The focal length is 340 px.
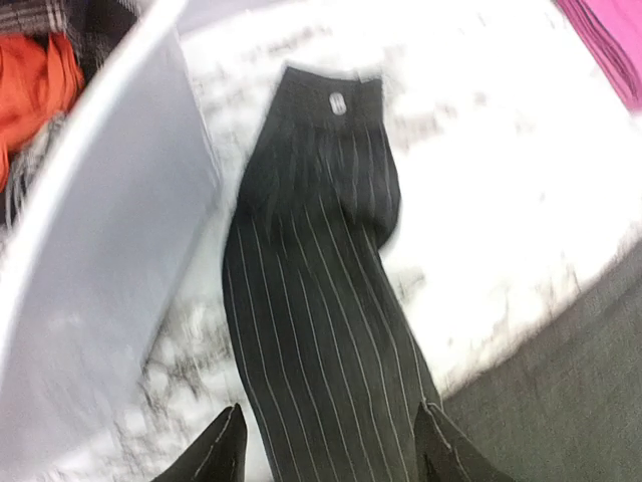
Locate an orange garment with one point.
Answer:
[35, 84]

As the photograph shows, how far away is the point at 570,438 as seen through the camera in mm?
200

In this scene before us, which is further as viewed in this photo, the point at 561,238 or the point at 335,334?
the point at 561,238

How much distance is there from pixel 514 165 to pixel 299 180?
0.186m

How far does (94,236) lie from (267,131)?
0.179 meters

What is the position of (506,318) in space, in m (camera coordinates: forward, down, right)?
(0.231, 0.054, 0.137)

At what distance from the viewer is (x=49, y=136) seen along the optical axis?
0.133 metres

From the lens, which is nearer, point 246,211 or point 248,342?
point 248,342

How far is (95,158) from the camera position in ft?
0.300

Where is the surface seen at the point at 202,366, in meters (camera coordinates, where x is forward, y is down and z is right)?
(0.223, 0.085, -0.090)

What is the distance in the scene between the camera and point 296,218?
0.792ft

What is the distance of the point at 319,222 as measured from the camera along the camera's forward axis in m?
0.241

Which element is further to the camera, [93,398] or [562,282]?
[562,282]

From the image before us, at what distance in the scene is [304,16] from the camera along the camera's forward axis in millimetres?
297

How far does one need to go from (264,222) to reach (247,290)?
50 millimetres

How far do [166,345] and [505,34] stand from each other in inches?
18.10

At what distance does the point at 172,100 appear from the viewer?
128 mm

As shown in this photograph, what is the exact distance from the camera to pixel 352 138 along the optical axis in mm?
261
